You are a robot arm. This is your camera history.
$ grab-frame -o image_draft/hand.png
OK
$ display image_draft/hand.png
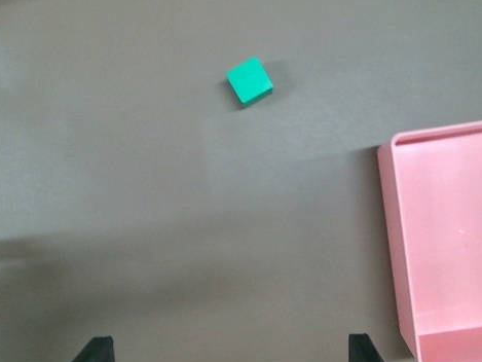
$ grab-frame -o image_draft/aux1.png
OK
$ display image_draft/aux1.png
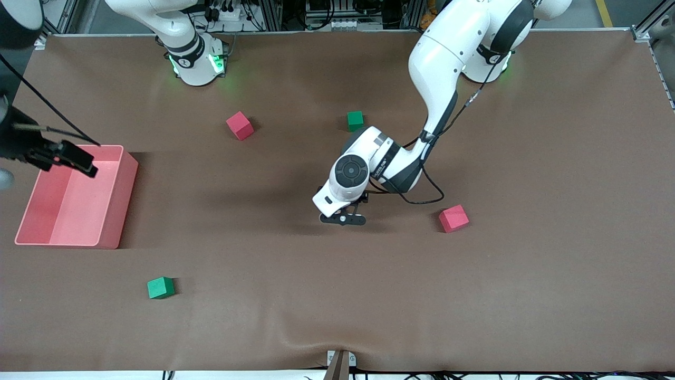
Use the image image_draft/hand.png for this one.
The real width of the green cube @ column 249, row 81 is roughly 52 millimeters.
